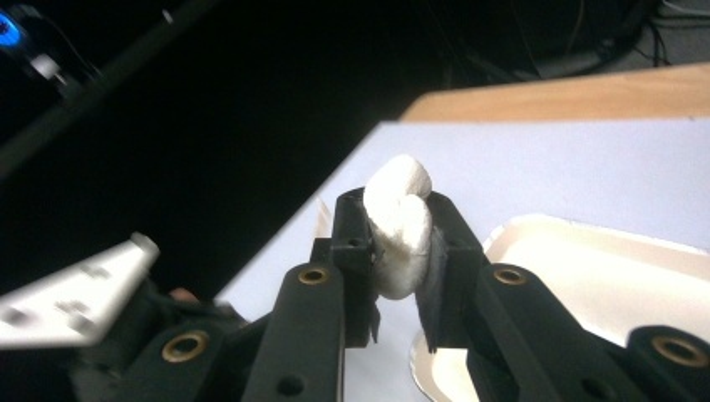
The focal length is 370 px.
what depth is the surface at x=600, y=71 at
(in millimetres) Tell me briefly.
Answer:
About 1347 millimeters.
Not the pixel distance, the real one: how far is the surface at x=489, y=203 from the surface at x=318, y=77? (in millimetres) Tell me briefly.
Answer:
About 934 millimeters, straight-line.
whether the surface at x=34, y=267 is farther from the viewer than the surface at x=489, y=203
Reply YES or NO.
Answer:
YES
